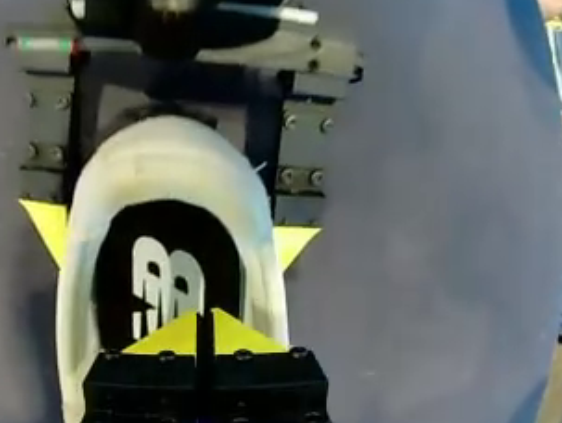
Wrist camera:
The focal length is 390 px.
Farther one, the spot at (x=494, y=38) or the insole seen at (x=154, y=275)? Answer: The spot at (x=494, y=38)
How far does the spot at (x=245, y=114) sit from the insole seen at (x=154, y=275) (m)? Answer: 0.106 metres
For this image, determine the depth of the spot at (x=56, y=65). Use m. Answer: 0.116 metres
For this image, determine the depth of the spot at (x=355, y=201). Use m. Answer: 0.225 metres
